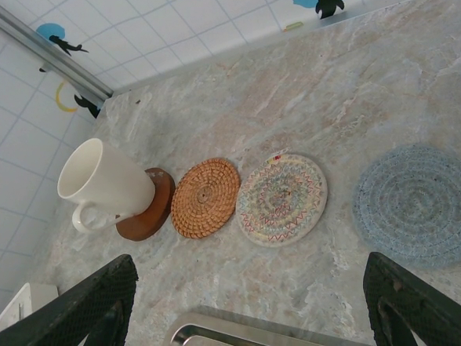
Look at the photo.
Q: Moving forward 400 mm, would the gripper's fingertips go farther than the multicoloured woven coaster at (281, 197)? Reply YES or NO.
A: YES.
Q: Getting the blue woven coaster at (421, 202) to the multicoloured woven coaster at (281, 197) means moving it which way on screen, right or left?
A: Left.
Q: Suppose the orange wicker coaster at (205, 197) doesn't move. Would the blue woven coaster at (421, 202) have to travel farther from the camera or closer to the camera to reach it?
A: Farther.
Q: right or left: the orange wicker coaster at (205, 197) position relative to gripper in the photo?
A: Left.
